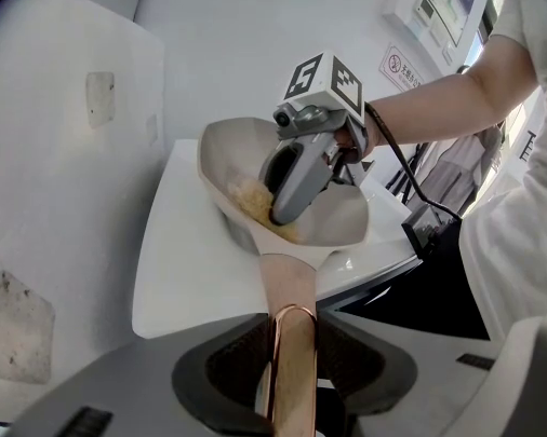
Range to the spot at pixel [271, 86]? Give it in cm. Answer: 37.1 centimetres
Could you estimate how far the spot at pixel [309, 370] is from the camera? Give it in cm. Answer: 7.4 centimetres
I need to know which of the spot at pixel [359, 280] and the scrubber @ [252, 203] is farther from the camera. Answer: The spot at pixel [359, 280]
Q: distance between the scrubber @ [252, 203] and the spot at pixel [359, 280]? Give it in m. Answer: 0.185 metres
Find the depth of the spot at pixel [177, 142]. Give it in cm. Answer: 34.3 centimetres
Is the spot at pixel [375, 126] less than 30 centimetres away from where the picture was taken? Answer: Yes
